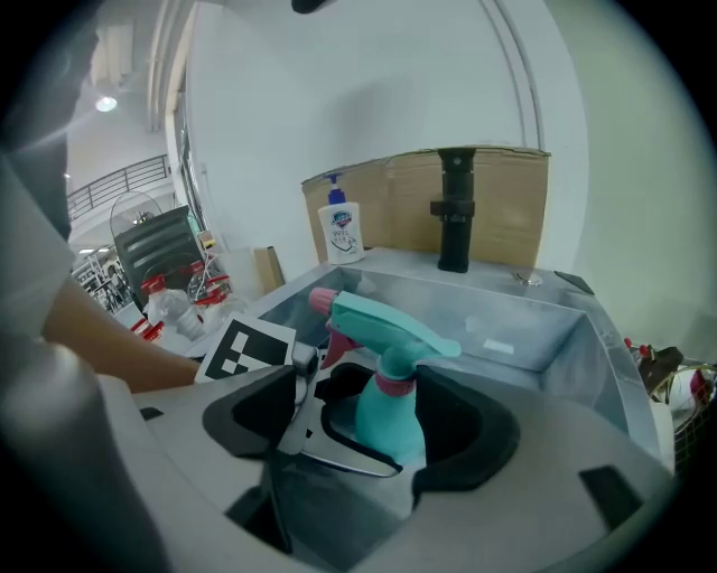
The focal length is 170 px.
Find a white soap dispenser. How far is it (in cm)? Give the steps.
Pixel: (342, 231)
Edge pixels: (334, 174), (344, 263)
Apparent size = sqrt((344 - 334)^2 + (263 - 174)^2) = 90 px
Real size ≈ 17.2 cm
Depth = focal length * real size / apparent size = 170 * 17.2 / 90 = 32.5 cm
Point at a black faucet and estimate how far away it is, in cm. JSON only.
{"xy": [453, 224], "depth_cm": 21.9}
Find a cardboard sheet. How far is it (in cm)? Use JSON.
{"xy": [391, 207], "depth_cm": 36.3}
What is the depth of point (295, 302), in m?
0.267
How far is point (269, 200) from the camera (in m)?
0.653
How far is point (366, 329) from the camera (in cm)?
11.1
